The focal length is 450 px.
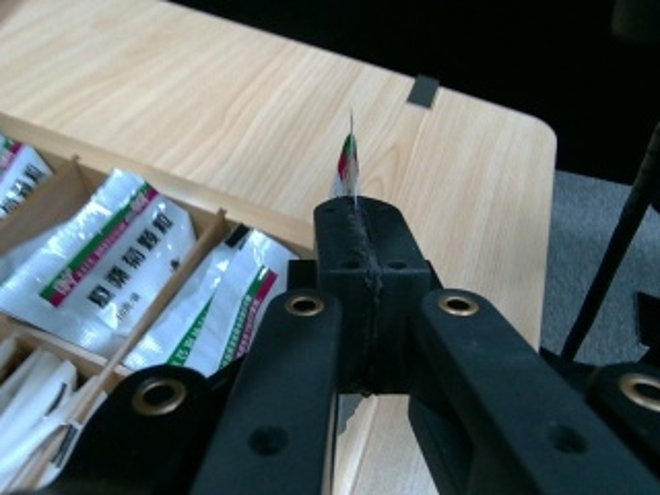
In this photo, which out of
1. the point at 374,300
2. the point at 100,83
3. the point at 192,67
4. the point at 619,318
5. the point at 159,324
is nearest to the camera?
the point at 374,300

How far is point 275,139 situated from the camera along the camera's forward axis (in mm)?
326

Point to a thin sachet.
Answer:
(347,172)

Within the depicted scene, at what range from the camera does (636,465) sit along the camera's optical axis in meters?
0.05

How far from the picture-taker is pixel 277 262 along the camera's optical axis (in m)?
0.17

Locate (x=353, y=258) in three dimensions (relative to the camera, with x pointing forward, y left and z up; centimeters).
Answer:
(9.5, -0.5, -0.2)

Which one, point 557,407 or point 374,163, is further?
point 374,163

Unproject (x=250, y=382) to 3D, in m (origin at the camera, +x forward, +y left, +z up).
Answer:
(0.061, 0.011, -0.018)

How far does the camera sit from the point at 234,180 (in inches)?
11.64

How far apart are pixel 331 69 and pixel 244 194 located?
0.17 meters

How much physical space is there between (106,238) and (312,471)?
0.14m

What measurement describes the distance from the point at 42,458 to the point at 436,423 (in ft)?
0.35

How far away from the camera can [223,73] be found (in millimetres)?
369

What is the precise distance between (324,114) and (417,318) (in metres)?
0.29

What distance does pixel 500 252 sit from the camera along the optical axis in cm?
28.2

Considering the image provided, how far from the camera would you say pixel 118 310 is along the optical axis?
155 mm

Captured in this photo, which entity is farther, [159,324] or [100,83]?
[100,83]

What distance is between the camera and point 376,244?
101mm
